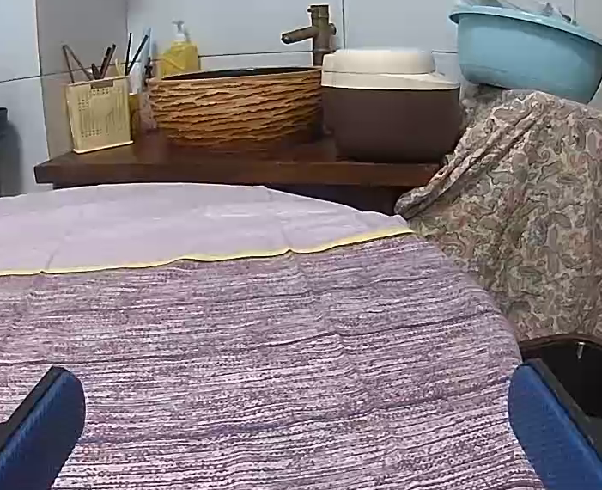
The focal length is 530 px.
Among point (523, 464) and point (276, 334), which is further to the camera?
point (276, 334)

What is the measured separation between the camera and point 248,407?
303mm

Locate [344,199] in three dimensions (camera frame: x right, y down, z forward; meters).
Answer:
(0.078, -0.080, 0.935)

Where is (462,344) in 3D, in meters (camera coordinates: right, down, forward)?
(0.115, 0.071, 0.360)

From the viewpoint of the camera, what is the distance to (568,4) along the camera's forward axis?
1098mm

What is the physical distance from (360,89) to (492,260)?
14.42 inches

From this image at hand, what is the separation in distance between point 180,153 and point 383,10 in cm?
62.2

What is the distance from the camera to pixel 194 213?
2.058 feet

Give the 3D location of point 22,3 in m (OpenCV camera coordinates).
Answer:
(-0.592, -0.504, 0.920)

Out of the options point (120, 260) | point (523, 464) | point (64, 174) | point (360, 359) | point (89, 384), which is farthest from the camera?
point (64, 174)

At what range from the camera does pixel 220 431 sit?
28.2 centimetres

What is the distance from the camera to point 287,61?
1.28 m

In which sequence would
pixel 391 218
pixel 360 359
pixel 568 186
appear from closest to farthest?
pixel 360 359, pixel 391 218, pixel 568 186

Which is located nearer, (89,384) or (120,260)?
(89,384)

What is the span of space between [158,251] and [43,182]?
625 millimetres

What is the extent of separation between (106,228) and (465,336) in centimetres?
41.5

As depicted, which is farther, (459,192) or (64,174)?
(64,174)

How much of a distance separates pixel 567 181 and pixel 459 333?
1.874 feet

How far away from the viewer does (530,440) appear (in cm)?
9.9

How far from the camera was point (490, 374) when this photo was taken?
0.32m

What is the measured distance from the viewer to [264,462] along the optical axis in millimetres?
259

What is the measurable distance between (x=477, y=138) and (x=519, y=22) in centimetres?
23.1

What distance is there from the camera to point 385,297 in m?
0.43
